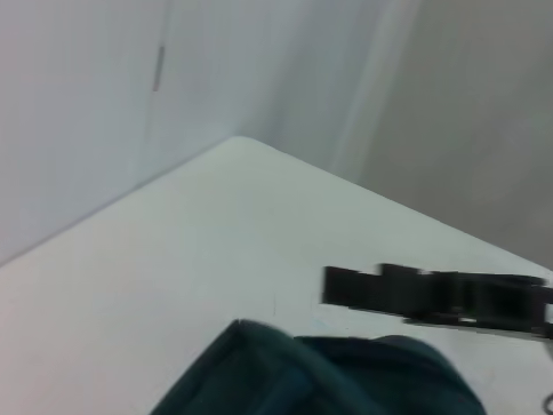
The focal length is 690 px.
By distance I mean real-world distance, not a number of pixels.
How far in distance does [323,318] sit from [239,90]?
310mm

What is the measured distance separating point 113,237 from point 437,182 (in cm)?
113.3

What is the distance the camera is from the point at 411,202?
5.394ft

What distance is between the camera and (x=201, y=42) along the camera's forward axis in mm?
646

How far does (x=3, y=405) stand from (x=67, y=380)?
42 millimetres

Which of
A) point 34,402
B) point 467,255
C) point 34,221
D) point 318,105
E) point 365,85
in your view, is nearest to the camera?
point 34,402

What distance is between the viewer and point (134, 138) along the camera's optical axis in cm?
61.7

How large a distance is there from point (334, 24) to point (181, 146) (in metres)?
0.373

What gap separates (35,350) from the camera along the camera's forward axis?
0.469 m

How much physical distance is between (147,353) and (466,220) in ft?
4.139

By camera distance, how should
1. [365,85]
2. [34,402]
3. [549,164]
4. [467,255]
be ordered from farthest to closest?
1. [549,164]
2. [365,85]
3. [467,255]
4. [34,402]

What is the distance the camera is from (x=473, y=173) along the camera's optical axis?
1577 millimetres

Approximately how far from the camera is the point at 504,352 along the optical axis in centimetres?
61.7

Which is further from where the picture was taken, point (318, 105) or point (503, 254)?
point (318, 105)

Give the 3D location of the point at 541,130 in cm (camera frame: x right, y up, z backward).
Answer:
(57.7, 16.7, -150.6)

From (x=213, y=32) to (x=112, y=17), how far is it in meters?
0.166

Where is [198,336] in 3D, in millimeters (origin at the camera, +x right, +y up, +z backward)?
(-58, -96, -523)

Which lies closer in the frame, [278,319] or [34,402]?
[34,402]

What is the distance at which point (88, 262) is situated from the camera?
0.561 metres

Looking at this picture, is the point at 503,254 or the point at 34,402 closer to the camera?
the point at 34,402

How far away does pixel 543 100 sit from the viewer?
1476 millimetres

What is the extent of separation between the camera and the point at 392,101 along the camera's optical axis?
1.540 metres

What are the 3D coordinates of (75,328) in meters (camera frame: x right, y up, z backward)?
(-0.140, -0.085, -0.496)
